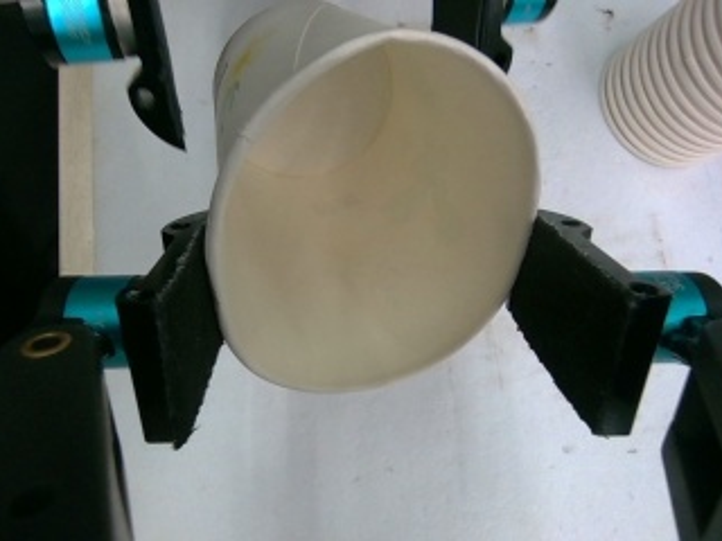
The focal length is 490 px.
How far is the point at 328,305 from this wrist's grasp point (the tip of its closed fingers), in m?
0.012

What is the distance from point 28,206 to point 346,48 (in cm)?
29.7

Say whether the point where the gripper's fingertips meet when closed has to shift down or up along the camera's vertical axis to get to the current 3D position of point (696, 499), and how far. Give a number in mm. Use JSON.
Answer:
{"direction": "down", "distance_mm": 24}

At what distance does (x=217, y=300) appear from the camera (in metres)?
0.087

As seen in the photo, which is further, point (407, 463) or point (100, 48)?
point (407, 463)

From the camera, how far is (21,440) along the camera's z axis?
2.01 inches

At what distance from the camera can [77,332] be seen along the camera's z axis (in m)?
0.068

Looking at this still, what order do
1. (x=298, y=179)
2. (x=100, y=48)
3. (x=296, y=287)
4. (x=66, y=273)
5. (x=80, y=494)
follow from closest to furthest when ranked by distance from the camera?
(x=80, y=494)
(x=100, y=48)
(x=296, y=287)
(x=298, y=179)
(x=66, y=273)

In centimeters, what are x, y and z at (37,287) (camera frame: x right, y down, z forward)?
(-19.8, 1.0, 28.7)

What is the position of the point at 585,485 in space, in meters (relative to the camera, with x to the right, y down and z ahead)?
(0.097, 0.094, 0.218)

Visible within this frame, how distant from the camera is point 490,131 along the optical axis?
0.322 feet

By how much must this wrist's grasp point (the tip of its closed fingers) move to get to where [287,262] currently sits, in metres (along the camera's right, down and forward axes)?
(-0.020, -0.008, 0.009)

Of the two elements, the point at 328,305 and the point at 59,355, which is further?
the point at 328,305

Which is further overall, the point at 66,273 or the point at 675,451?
the point at 66,273

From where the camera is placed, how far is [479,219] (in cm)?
11.2

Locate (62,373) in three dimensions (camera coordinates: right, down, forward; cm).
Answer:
(-3.9, 1.3, 6.1)

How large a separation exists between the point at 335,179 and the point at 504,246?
0.067m

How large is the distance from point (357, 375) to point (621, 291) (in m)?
0.055

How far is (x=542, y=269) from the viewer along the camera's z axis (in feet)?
0.329

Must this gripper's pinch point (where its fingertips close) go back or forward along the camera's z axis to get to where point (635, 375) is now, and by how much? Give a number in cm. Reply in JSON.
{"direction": "back", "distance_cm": 3.3}

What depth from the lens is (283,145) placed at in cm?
15.5

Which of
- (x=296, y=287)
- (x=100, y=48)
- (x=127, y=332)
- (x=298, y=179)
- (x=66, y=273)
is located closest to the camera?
(x=127, y=332)

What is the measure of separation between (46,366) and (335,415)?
0.147m

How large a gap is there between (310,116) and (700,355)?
0.113 meters

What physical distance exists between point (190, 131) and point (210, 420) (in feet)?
0.393

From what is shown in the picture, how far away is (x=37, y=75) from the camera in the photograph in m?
0.296

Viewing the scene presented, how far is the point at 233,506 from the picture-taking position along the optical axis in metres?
0.184
